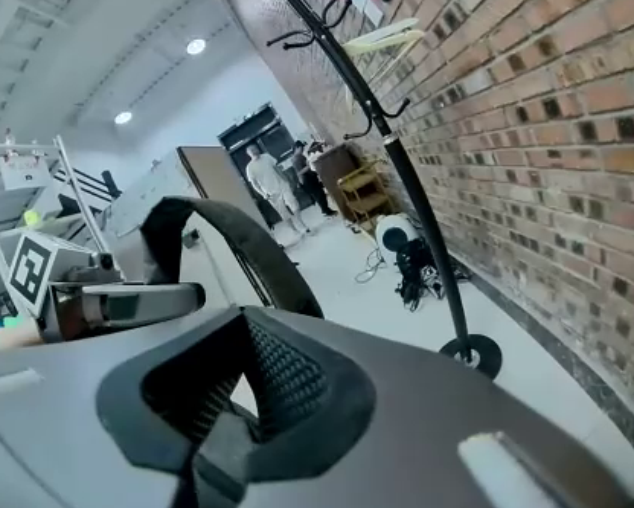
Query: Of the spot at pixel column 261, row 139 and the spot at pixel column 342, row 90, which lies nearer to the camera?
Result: The spot at pixel column 342, row 90
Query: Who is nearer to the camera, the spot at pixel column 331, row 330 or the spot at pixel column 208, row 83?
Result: The spot at pixel column 331, row 330
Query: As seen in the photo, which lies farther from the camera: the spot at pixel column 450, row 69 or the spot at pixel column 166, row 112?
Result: The spot at pixel column 166, row 112
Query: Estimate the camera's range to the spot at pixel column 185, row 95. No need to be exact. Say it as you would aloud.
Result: Four hundred forty-six centimetres
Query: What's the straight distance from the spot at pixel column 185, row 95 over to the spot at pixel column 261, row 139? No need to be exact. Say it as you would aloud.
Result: Two hundred fifty-three centimetres
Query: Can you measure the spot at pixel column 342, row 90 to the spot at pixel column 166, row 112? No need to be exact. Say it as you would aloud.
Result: Five hundred seventy centimetres
